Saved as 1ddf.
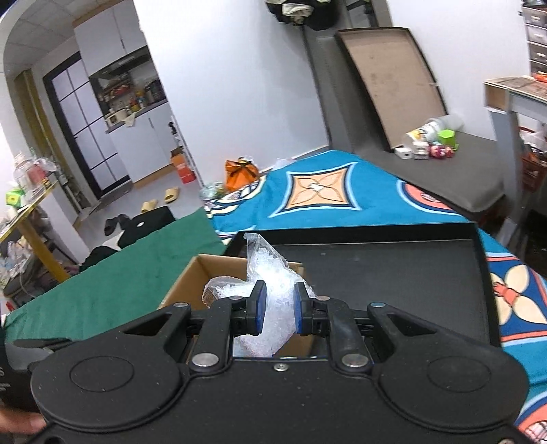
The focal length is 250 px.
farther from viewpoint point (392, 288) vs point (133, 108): Point (133, 108).
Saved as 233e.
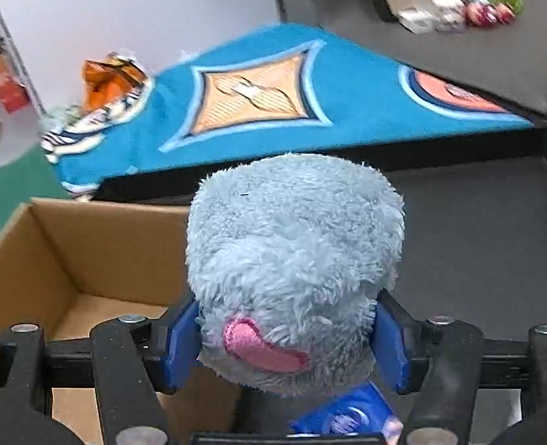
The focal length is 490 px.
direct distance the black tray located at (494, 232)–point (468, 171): 6 centimetres.
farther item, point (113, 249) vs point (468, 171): Point (468, 171).
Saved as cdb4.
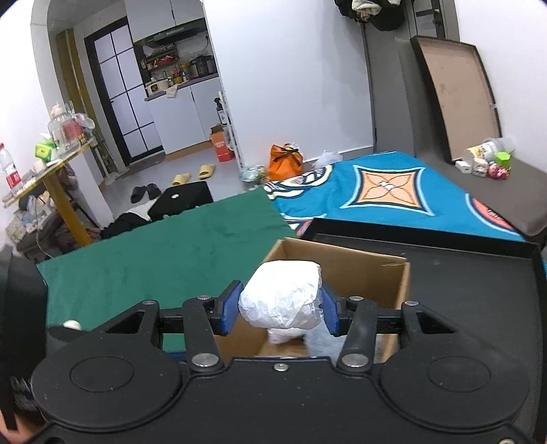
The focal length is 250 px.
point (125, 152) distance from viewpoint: 264 centimetres.
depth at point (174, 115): 220 centimetres.
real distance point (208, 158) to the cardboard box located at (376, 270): 215 centimetres.
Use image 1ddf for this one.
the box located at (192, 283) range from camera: 31 centimetres.
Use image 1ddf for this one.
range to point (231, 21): 106 centimetres.
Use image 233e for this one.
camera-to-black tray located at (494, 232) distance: 32 centimetres.
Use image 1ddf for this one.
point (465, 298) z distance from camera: 24 centimetres.
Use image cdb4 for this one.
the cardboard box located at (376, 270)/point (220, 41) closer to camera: The cardboard box located at (376, 270).
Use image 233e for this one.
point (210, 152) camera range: 49 centimetres.
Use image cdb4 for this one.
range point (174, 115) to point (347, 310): 262 centimetres.
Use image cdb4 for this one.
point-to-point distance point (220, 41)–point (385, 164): 112 centimetres.
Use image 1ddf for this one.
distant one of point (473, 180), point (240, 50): Point (240, 50).
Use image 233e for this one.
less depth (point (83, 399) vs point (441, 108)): Point (83, 399).
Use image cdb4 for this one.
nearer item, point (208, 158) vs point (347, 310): Point (347, 310).
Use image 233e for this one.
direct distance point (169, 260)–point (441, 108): 28 centimetres.
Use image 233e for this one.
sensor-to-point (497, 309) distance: 28 centimetres.
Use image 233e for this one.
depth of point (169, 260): 29 centimetres.
